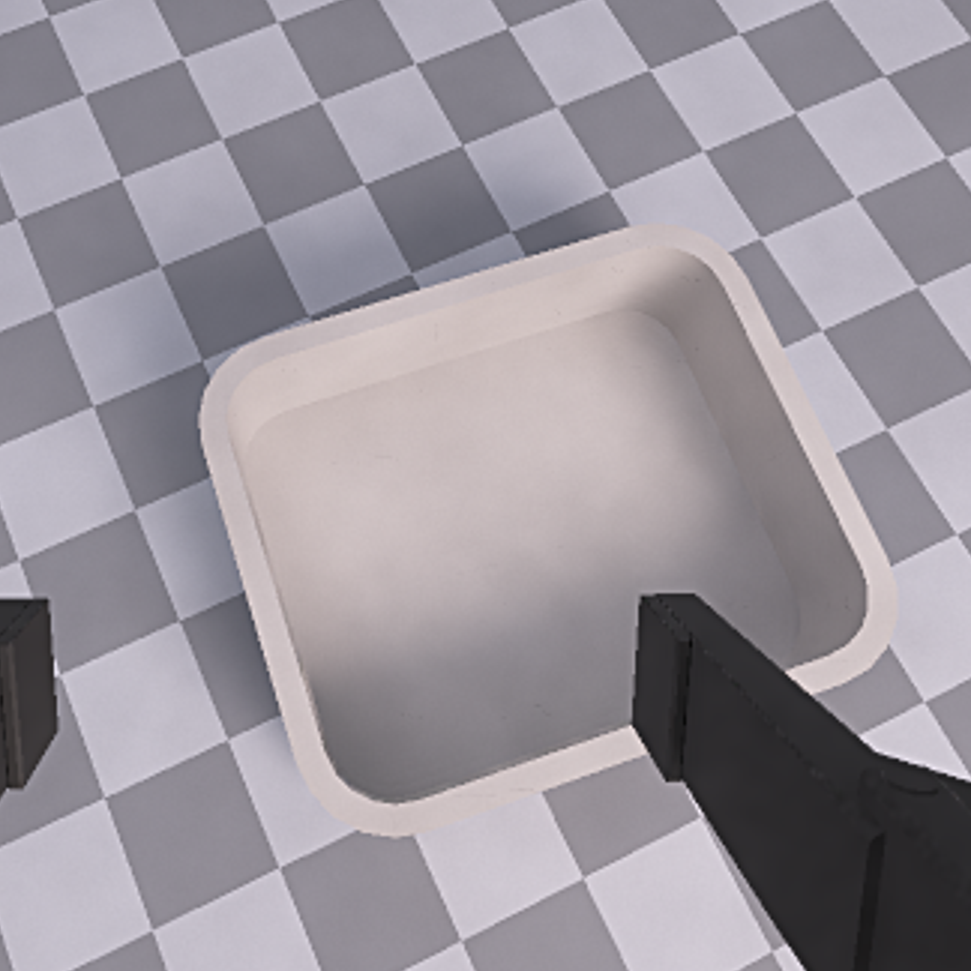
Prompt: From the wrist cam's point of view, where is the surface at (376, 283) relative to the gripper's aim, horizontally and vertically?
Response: Right 1.0 centimetres, up 5.0 centimetres

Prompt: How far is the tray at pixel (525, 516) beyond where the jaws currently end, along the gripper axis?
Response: 14.5 centimetres

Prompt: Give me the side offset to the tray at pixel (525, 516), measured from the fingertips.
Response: Right 5.4 centimetres

